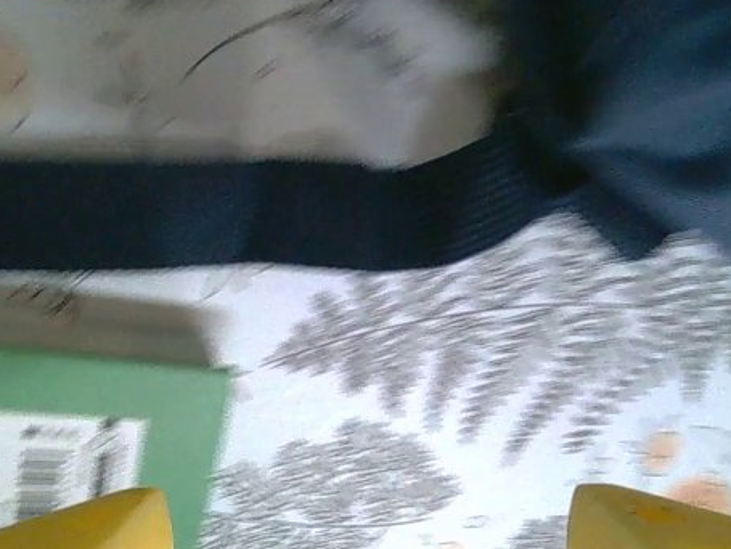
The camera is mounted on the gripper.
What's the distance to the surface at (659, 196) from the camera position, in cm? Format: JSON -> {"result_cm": 11.6}
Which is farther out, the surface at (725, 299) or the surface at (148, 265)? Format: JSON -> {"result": "surface at (725, 299)"}
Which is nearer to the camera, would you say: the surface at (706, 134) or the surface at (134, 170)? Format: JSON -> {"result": "surface at (706, 134)"}
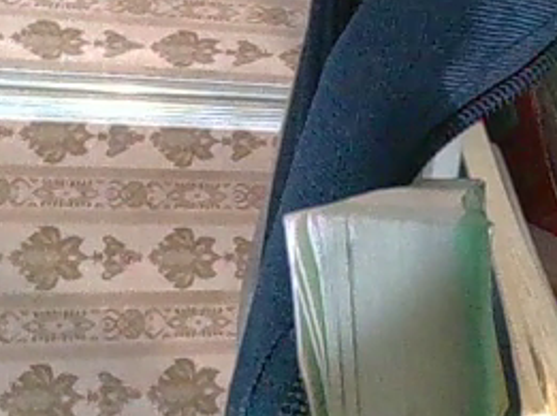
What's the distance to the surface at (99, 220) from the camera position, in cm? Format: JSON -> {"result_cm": 91.2}
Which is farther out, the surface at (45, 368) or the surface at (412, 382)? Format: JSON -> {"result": "surface at (45, 368)"}
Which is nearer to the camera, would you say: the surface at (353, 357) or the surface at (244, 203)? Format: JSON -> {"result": "surface at (353, 357)"}
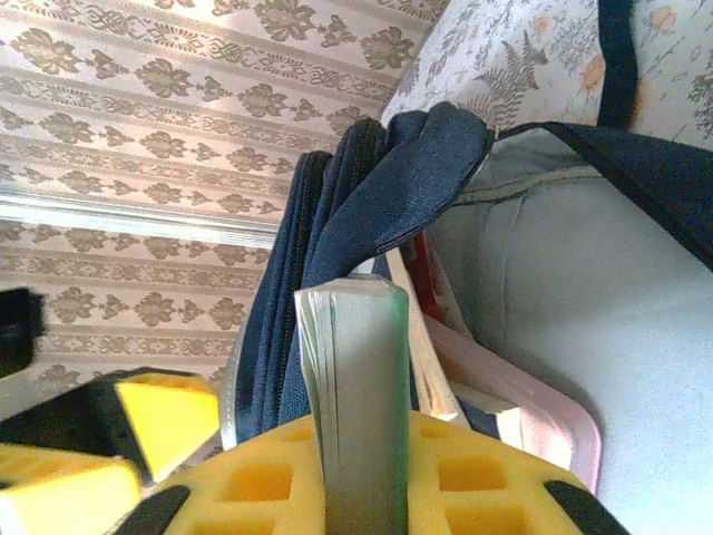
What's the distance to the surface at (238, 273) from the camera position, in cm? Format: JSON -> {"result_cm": 91.5}
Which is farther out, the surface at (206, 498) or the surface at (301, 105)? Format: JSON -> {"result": "surface at (301, 105)"}
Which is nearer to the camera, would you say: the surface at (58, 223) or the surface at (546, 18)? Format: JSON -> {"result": "surface at (546, 18)"}
